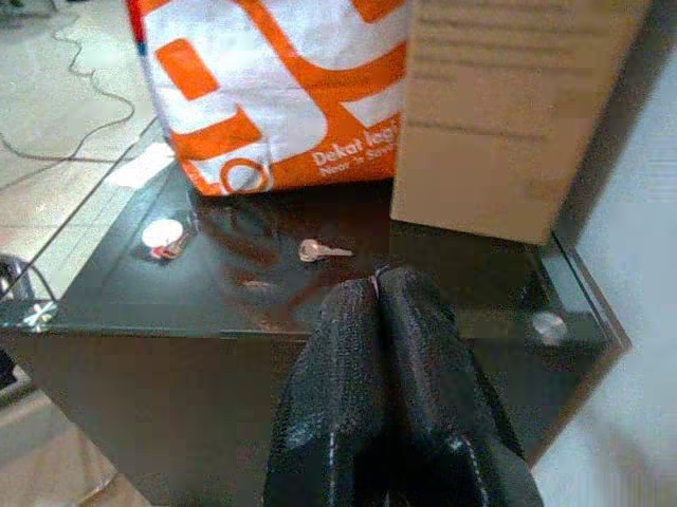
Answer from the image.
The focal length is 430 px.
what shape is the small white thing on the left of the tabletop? round, like a disc
What's the camera depth reading for the single silver key located at 324,250? 44.1 centimetres
Estimate how far from the lens the surface at 135,329 is. 38.8 centimetres
Is the surface at 291,228 nearer the camera than the surface at 420,87 is? no
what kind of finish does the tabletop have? glossy and reflective
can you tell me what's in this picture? a dark gripper is reaching over a shiny black tabletop with a small key on it, and there's an orange and white bag and a cardboard box at the back.
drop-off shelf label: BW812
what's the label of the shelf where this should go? it should go to the shelf labelled BW812.
need distance the single silver key located at 324,250 to the surface at 135,329 19.2 centimetres
